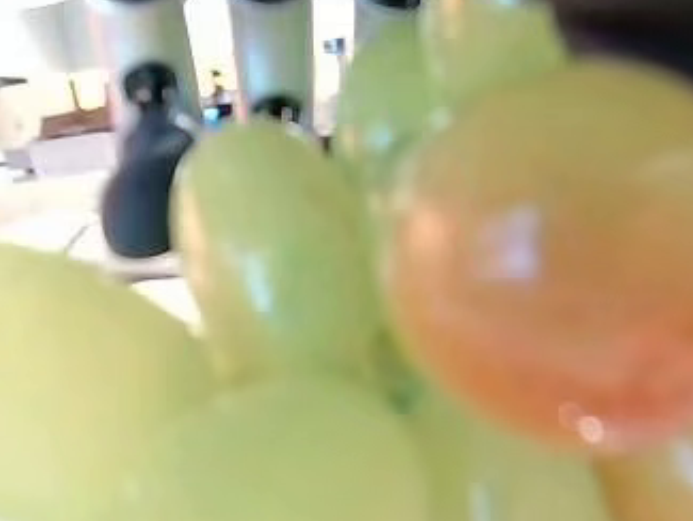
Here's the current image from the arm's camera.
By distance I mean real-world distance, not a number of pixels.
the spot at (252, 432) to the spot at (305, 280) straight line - 1.5 cm
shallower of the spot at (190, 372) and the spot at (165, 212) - the spot at (190, 372)
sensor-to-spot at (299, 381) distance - 6.1 cm
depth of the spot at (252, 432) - 5.6 cm
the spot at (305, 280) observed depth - 6.2 cm
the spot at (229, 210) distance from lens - 6.7 cm
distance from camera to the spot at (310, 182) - 6.8 cm
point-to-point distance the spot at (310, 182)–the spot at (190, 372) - 2.3 cm
